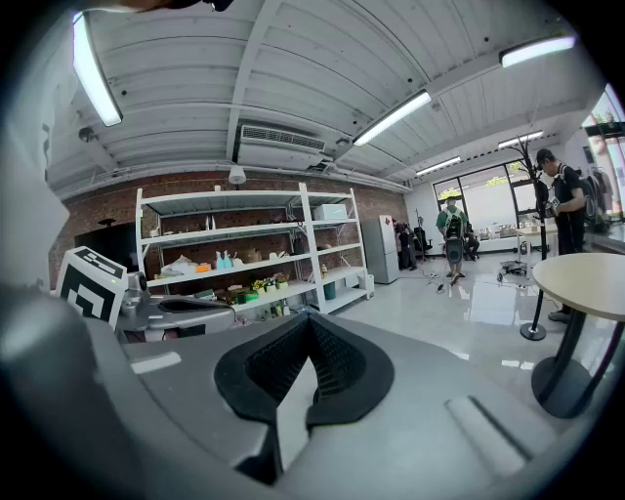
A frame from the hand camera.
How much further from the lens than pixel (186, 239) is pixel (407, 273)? 1.83 meters
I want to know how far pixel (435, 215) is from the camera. 3.90 meters
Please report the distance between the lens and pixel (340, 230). 2.72 meters
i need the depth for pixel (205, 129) 1.34 meters
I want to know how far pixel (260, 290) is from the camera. 1.68 meters
